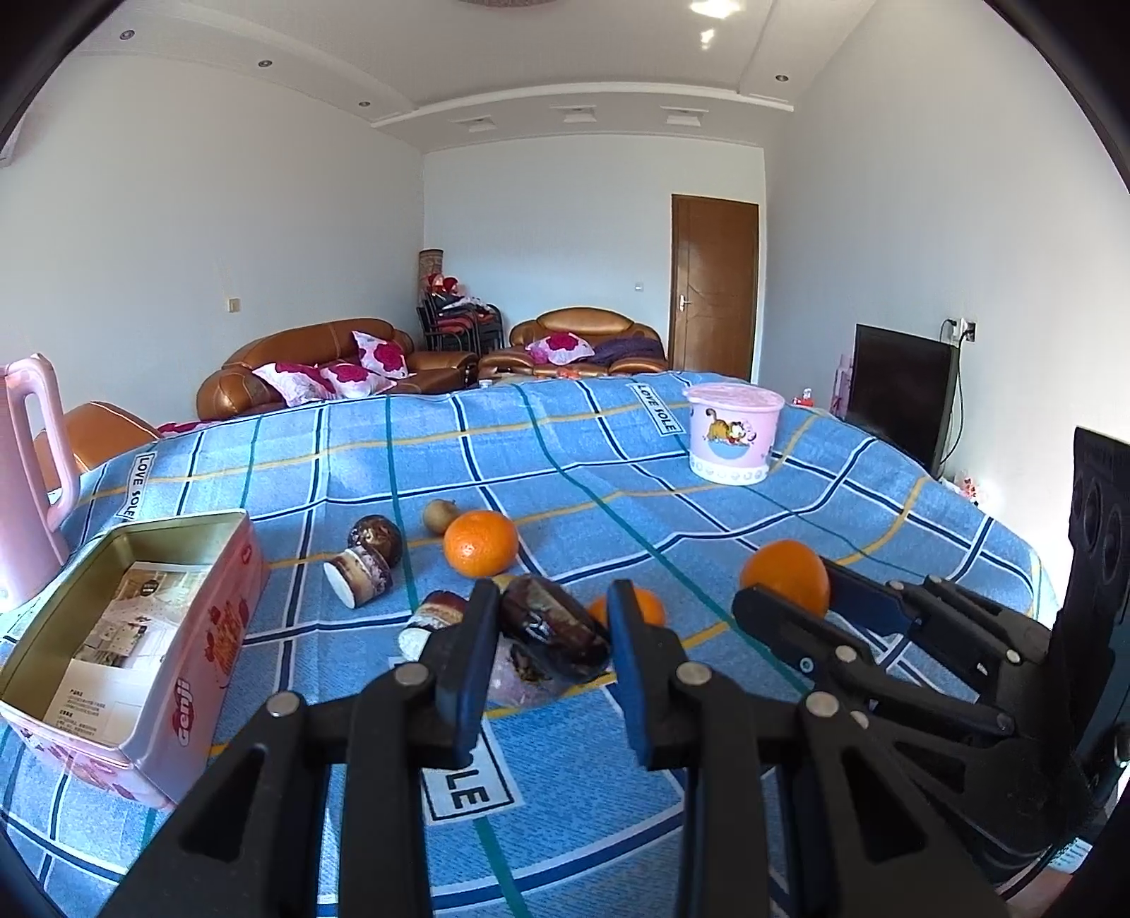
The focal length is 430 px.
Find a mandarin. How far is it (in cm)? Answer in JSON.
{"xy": [482, 542], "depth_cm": 25.7}
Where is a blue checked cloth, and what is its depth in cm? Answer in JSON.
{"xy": [811, 515], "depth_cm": 33.1}
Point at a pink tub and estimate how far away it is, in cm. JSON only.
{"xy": [734, 442], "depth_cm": 38.0}
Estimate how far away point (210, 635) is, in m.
0.158
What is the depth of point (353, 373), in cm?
242.8
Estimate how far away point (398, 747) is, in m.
0.058
